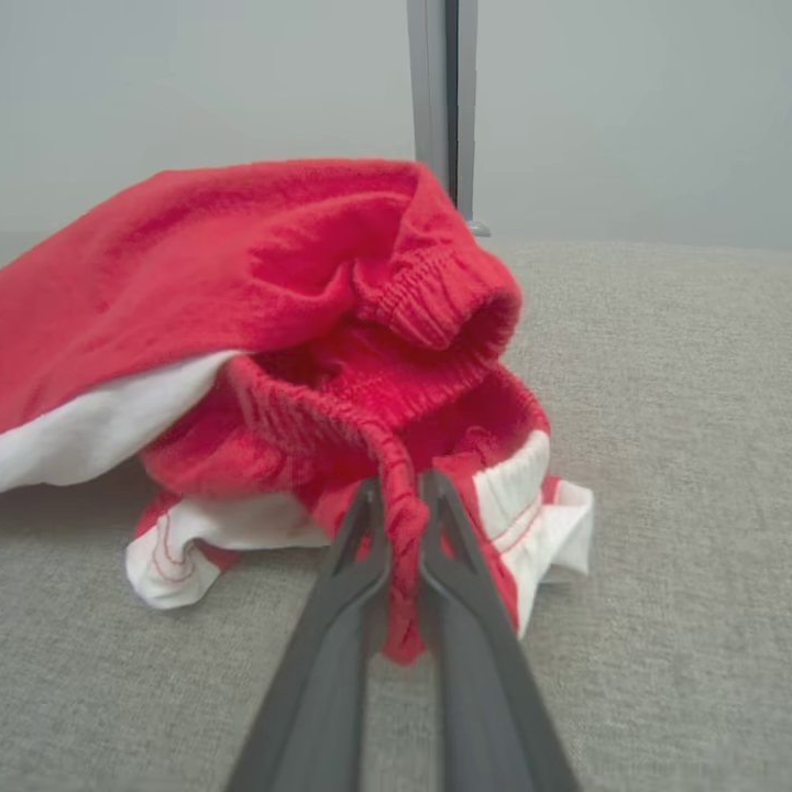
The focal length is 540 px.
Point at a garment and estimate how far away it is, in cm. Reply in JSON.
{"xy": [248, 328], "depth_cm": 12.2}
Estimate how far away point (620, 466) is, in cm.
18.4
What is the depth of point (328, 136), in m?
0.627
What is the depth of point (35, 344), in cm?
16.9
